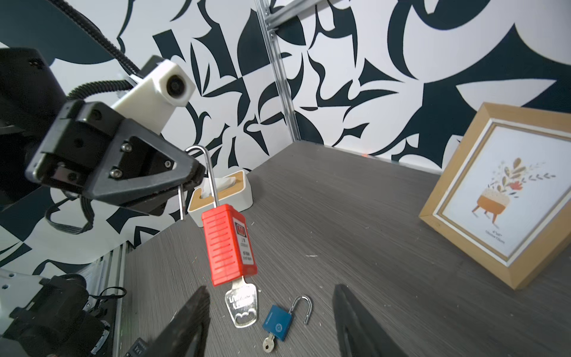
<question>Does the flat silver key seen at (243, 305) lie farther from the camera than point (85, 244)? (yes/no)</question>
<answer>no</answer>
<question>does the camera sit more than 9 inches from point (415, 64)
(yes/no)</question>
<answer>yes</answer>
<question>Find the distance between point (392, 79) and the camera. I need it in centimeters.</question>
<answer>48.0 centimeters from the camera.</answer>
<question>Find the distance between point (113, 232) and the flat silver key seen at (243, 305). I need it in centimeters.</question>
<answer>Roughly 71.5 centimeters in a straight line.</answer>
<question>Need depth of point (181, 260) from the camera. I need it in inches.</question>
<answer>Approximately 19.8 inches.</answer>
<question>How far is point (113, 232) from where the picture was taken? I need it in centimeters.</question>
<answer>Around 63.7 centimeters.</answer>
